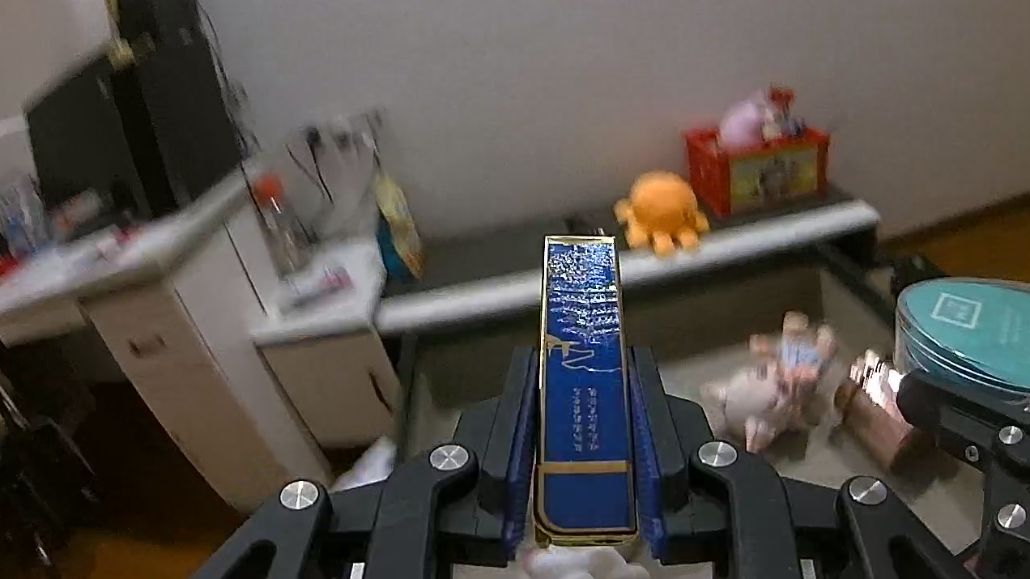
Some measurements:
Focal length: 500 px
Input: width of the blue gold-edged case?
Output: Approximately 1.8cm
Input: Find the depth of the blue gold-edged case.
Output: Approximately 9.3cm
